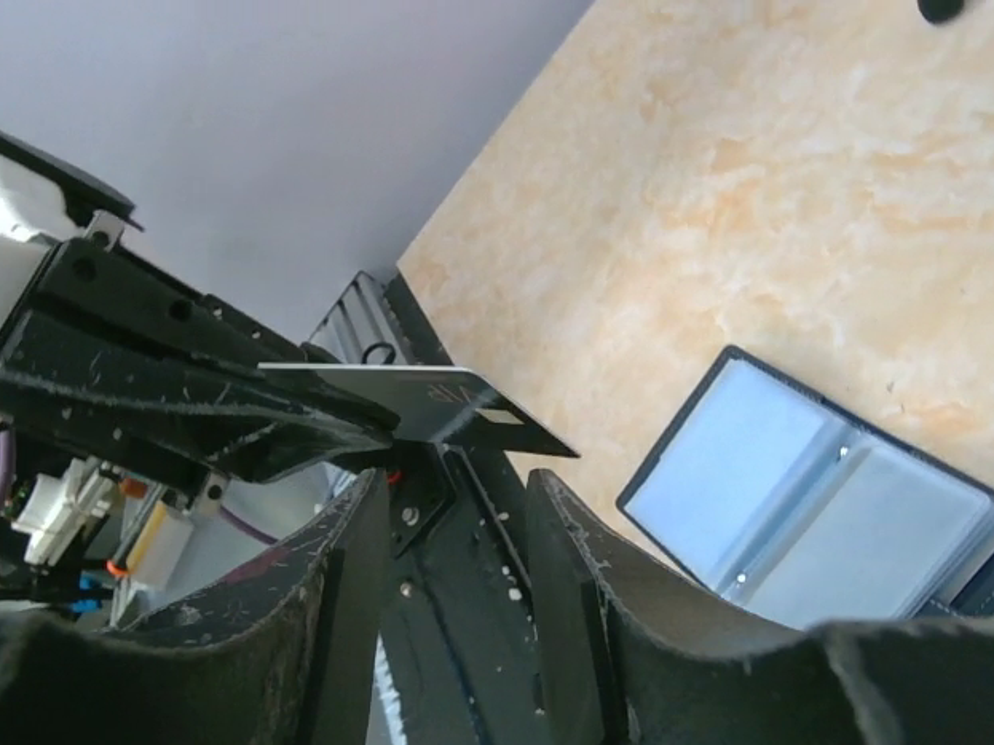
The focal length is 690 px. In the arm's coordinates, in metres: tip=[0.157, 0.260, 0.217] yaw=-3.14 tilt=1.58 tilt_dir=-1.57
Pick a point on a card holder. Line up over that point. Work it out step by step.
Card holder: pixel (820, 522)
Spot straight below the gripper: (849, 691)
Gap right in the image: about 0.015 m (as if seen from straight overhead; perspective puts the point's pixel left of the landing spot)
Gap up in the image: about 0.061 m
Image right, in the arm's axes = (cos(yaw), sin(yaw)) = (cos(-3.14), sin(-3.14)) = (-1.000, -0.002)
Image up, in the arm's axes = (-sin(yaw), cos(yaw)) = (0.002, -1.000)
Move = gap right * image right + gap up * image up = 0.015 * (-1.000, -0.002) + 0.061 * (0.002, -1.000) = (-0.015, -0.061) m
Goal = tip + move = (0.157, 0.260) + (-0.015, -0.061) = (0.142, 0.199) m
Distance to move = sqrt((-0.015)^2 + (-0.061)^2) = 0.063 m
Lined up before the move (within 0.02 m)? 0.063 >= 0.02, so no
